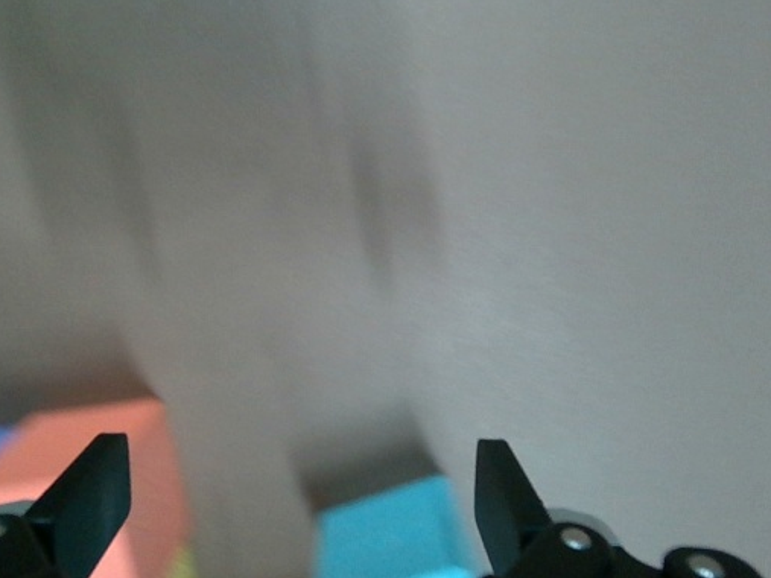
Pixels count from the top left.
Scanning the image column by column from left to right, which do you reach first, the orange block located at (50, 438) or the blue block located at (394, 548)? the orange block
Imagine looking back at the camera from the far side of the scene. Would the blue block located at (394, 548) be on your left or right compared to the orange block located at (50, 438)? left
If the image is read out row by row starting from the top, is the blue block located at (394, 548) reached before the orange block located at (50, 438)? no
